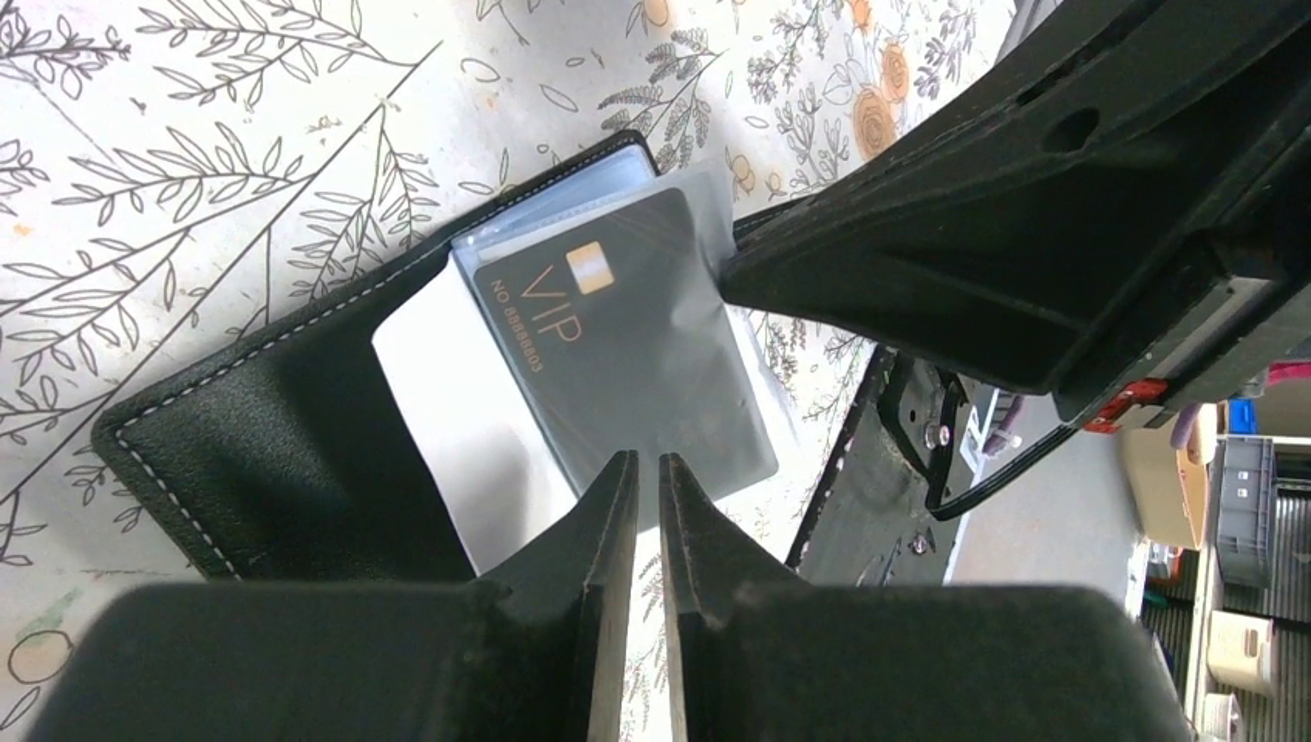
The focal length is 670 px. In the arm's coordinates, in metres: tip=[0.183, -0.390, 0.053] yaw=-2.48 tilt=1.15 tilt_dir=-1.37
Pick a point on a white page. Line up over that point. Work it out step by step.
White page: pixel (466, 418)
Spot straight below the gripper: (552, 457)
Gap right in the picture ~ -0.023 m
Gap up in the picture ~ 0.011 m
Picture right, in the arm's axes = (cos(yaw), sin(yaw)) = (cos(-2.48), sin(-2.48)) = (-0.789, -0.614)
Picture up, in the arm's axes = (-sin(yaw), cos(yaw)) = (0.614, -0.789)
Move = gap right * picture right + gap up * picture up = -0.023 * (-0.789, -0.614) + 0.011 * (0.614, -0.789) = (0.025, 0.005) m
New position = tip + move = (0.183, -0.390) + (0.025, 0.005) = (0.208, -0.385) m
Length of the move = sqrt(0.025**2 + 0.005**2) = 0.025 m
Lined up to begin with (within 0.02 m)? 0.025 >= 0.02, so no
